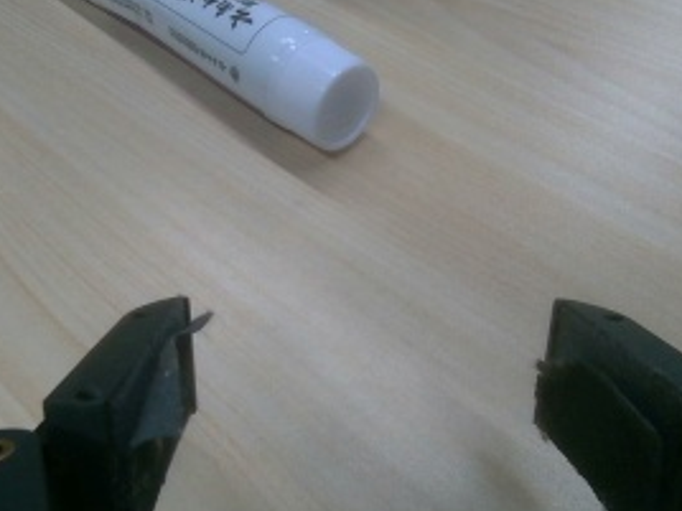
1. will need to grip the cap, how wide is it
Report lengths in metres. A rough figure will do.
0.03 m
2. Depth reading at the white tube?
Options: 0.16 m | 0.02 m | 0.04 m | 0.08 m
0.16 m
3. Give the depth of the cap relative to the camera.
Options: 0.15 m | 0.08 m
0.15 m
